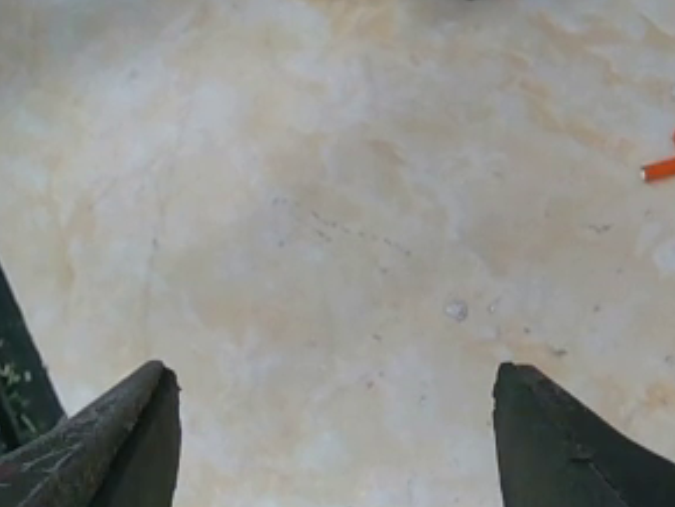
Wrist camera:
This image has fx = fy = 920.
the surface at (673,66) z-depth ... 379 mm.
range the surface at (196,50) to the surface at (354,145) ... 103 mm.
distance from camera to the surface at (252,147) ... 422 mm.
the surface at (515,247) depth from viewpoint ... 370 mm.
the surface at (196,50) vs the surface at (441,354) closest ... The surface at (441,354).
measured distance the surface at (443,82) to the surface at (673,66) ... 98 mm.
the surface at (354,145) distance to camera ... 408 mm.
